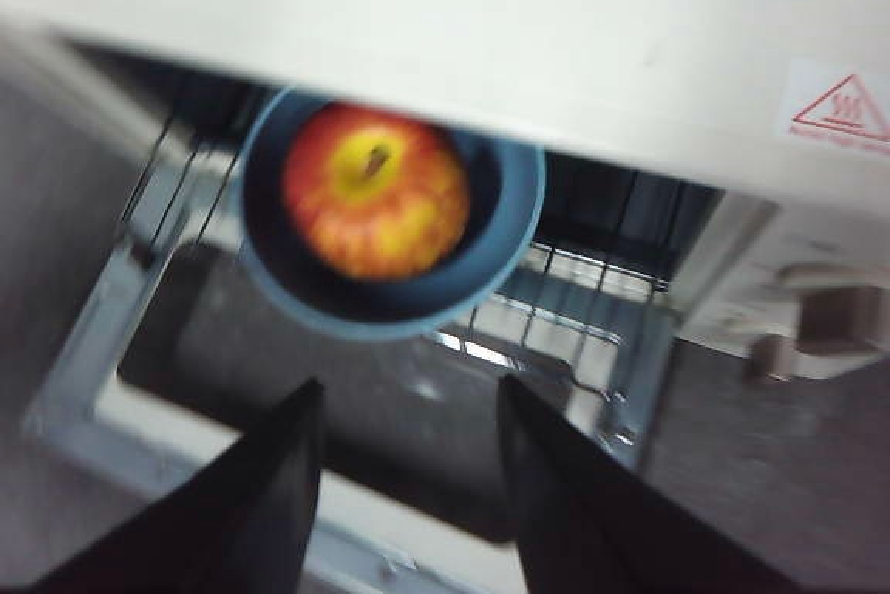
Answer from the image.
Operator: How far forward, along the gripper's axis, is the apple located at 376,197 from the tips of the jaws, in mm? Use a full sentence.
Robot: To be level with the apple located at 376,197, the gripper must still advance 129 mm.
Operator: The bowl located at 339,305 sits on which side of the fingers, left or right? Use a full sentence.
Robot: Horizontally, the bowl located at 339,305 is offset from the gripper to the left.
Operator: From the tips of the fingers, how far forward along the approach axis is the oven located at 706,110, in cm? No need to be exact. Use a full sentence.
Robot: Along where the gripper points, the separation between its tips and the oven located at 706,110 is 6 cm.
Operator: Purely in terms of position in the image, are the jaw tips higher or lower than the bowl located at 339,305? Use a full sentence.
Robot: The jaw tips are lower in the image.
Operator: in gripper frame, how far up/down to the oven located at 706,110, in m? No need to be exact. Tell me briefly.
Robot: You'd move 0.04 m up.
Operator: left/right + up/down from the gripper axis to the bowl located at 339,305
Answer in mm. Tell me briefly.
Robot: Shift 26 mm left and 47 mm down.
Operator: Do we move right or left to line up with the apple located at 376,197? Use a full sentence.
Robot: To line up with the apple located at 376,197, the gripper must shift left.
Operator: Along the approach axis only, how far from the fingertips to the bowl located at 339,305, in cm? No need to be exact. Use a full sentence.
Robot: The fingertips would draw even with the bowl located at 339,305 after a forward move of 13 cm.
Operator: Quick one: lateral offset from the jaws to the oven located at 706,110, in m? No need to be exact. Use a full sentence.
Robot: Taken left-right from the claw, the oven located at 706,110 is located 0.07 m right.
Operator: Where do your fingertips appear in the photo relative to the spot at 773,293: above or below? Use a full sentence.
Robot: In the photo, the fingertips are below the spot at 773,293.
